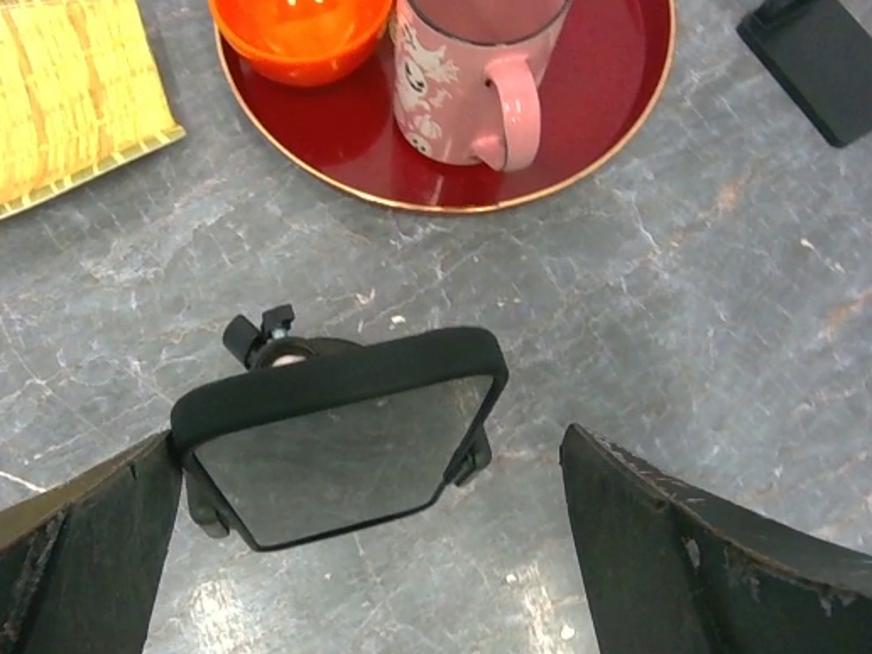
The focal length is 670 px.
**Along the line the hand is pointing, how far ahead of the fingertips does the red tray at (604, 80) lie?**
13.8 inches.

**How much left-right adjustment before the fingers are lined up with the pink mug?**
Right: 2.0 inches.

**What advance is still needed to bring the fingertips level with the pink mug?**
9.9 inches.

